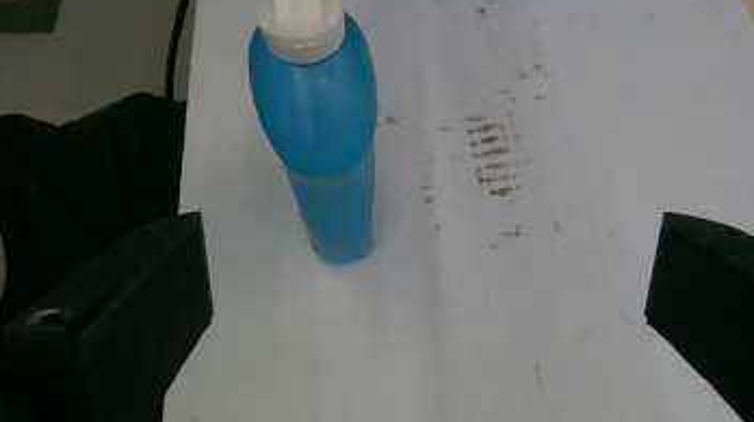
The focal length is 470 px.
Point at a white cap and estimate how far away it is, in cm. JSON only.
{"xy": [300, 9], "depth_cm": 16.9}
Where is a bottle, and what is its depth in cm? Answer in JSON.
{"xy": [310, 61], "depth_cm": 18.2}
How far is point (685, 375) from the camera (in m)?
0.30
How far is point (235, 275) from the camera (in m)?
0.33
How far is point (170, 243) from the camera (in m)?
0.08
